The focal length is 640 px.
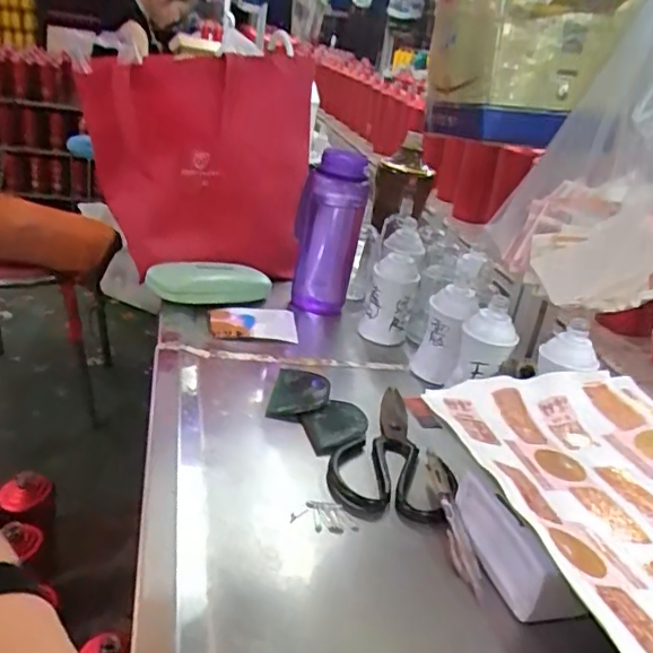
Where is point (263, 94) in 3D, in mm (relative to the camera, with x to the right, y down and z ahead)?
(-75, -277, 765)

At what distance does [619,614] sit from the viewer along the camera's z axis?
0.35 metres

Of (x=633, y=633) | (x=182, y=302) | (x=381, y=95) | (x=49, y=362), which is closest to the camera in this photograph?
(x=633, y=633)

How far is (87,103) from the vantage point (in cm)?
79.6

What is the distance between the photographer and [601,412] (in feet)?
1.89

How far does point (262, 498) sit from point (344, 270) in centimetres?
36.6

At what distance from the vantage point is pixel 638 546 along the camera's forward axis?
0.42m

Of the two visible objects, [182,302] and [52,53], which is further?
[52,53]

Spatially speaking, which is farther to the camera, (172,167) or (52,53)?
(52,53)

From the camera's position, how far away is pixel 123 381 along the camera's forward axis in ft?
5.58

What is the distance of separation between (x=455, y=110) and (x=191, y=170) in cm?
34.4

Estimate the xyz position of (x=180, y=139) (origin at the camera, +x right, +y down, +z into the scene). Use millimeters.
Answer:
(-176, -225, 771)

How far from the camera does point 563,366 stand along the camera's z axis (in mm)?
591

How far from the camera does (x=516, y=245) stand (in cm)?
57.7

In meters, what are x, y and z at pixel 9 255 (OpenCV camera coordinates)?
(-0.671, -0.150, 1.359)

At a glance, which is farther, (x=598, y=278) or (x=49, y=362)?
(x=49, y=362)

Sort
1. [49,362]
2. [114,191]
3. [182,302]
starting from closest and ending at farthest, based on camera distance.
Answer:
[182,302] → [114,191] → [49,362]

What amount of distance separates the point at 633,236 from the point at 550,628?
323 millimetres

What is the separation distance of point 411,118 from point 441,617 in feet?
4.02

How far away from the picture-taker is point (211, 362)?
0.64 metres

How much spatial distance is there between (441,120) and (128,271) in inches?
64.92

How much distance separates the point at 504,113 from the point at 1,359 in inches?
66.81

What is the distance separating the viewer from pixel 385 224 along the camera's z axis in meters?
0.89
